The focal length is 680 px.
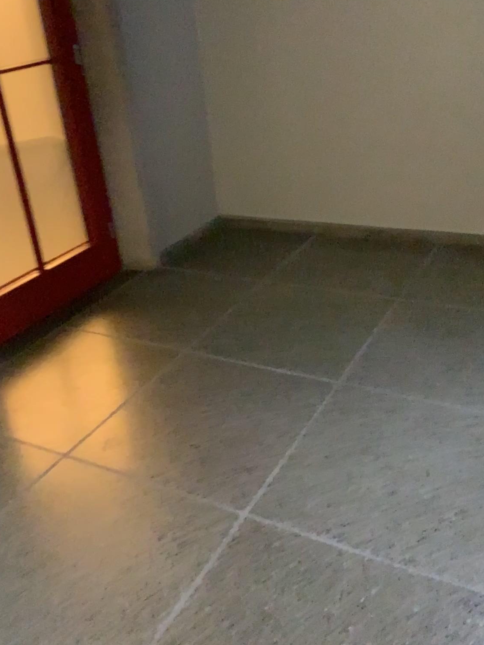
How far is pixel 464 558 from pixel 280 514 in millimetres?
489

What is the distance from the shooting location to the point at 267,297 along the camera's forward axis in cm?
317

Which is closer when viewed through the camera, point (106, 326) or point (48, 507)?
point (48, 507)

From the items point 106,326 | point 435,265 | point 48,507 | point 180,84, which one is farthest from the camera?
point 180,84

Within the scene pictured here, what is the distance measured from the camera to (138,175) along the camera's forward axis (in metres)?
3.39

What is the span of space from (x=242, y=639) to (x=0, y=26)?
2445 mm

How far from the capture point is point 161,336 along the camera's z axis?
2.92 m

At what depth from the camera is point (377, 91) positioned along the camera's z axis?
3339mm

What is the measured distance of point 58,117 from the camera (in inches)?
122

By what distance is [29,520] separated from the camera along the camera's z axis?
6.48 feet

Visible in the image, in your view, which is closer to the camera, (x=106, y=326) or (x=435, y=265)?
(x=106, y=326)

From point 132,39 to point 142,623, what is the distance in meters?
2.67

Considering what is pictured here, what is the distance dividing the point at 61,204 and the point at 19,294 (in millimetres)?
492

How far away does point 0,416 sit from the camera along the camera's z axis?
2.47 meters

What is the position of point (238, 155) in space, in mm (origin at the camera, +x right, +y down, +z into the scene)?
(-17, -958, 3875)

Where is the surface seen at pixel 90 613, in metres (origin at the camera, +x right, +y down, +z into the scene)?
(-0.37, 0.71, 1.67)

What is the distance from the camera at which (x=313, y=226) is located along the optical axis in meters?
3.87

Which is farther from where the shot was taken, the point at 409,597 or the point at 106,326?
the point at 106,326

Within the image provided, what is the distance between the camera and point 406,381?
2.45 m

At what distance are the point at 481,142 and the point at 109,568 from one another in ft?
8.31

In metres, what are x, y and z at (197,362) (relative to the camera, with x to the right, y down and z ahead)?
(-0.18, 0.16, 2.70)

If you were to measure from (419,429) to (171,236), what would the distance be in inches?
81.1

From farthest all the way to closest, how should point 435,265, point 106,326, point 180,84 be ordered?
1. point 180,84
2. point 435,265
3. point 106,326
